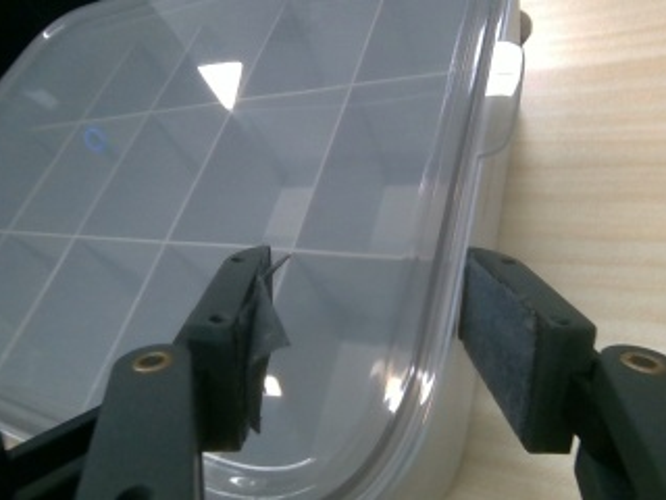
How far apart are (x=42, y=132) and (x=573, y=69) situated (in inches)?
11.41

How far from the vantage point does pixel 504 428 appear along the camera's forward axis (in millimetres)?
159

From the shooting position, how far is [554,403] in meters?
0.074

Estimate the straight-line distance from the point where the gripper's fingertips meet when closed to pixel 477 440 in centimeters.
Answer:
8.9

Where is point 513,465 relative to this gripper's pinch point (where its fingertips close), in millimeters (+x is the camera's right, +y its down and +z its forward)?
(54, 66, 40)

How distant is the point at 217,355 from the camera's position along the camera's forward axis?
0.237 feet

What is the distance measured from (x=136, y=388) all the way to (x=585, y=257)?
0.568 feet

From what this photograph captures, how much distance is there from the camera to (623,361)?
0.222 feet

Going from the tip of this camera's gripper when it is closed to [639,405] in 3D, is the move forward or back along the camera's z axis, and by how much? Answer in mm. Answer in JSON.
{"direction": "back", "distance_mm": 54}

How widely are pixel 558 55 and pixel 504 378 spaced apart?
0.213 meters

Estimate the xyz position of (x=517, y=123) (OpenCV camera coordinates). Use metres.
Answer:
(0.090, -0.061, 0.221)

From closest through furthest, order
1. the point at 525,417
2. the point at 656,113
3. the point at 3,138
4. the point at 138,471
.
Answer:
the point at 138,471, the point at 525,417, the point at 656,113, the point at 3,138

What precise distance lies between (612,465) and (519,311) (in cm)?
2.5

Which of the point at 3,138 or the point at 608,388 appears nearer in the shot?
the point at 608,388

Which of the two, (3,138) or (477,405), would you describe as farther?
(3,138)

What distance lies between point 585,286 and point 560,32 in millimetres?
148

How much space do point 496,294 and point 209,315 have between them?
52mm

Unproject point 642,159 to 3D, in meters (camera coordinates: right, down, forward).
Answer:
(0.129, -0.038, 0.189)

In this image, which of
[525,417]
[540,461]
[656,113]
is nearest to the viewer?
[525,417]

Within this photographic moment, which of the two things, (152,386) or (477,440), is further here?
(477,440)

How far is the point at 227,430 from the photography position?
0.248ft

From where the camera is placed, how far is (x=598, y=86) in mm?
215

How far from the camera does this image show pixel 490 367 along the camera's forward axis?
0.286ft

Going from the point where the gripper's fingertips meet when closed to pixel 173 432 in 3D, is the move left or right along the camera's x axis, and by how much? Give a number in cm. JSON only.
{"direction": "left", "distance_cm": 2.6}

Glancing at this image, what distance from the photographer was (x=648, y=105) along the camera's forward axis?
0.656 feet

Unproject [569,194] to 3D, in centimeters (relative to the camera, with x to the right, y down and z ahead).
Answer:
(10.0, -2.3, 19.3)

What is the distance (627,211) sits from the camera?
181 mm
